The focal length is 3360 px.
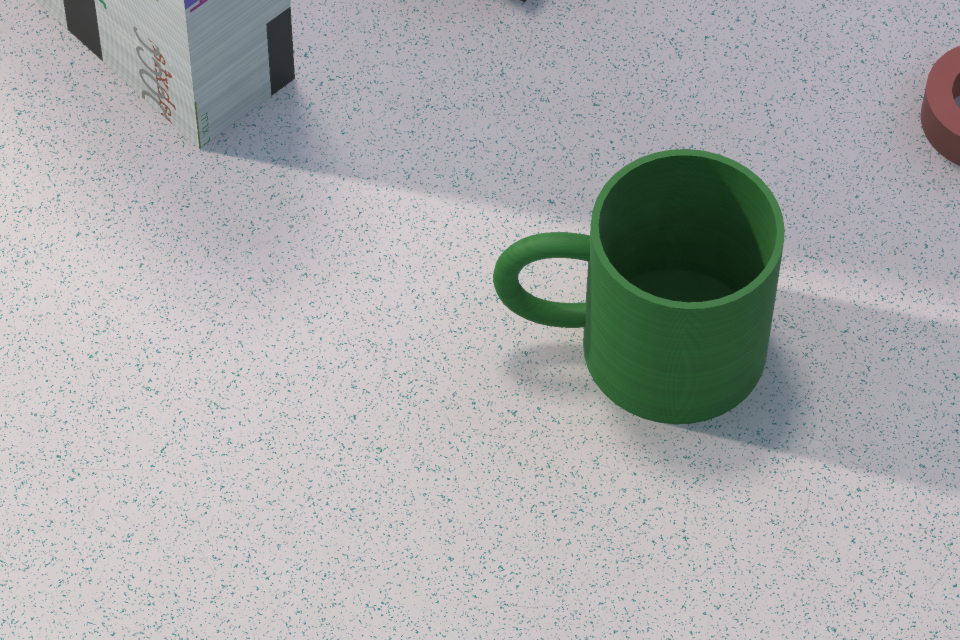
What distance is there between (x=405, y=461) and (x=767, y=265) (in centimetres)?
16.5

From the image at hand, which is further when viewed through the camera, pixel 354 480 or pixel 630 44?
pixel 630 44

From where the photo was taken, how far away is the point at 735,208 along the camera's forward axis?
51.70 inches

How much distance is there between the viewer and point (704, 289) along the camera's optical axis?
1.36m

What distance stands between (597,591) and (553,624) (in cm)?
2.2

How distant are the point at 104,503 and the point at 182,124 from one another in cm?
17.8

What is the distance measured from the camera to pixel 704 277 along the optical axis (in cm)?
136.1

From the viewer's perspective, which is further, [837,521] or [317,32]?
[317,32]

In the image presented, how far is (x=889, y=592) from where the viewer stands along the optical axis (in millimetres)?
1288

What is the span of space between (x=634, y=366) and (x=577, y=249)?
53 millimetres

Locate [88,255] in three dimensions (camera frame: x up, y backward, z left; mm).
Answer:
(26, -1369, 159)

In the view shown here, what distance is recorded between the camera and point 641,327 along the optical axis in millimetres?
1277

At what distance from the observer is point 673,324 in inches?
49.90

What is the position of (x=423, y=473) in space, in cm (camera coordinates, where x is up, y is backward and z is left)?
(-6.0, -131.5, 2.2)

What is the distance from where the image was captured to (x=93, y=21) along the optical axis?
1.40 metres

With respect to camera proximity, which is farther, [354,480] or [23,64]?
[23,64]

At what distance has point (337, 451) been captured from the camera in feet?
4.33

